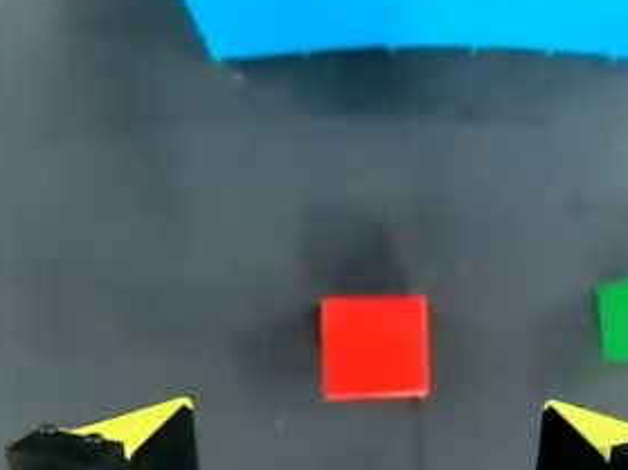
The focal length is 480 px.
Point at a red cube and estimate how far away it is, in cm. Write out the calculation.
Location: (374, 345)
Opposite edges: (320, 348), (431, 348)
Apparent size = 431 - 320 = 111 px
True size ~ 3.2 cm
Distance = focal length * true size / apparent size = 480 * 3.2 / 111 = 13.8 cm
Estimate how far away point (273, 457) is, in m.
0.151
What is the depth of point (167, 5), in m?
0.186
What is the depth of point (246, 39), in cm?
16.8
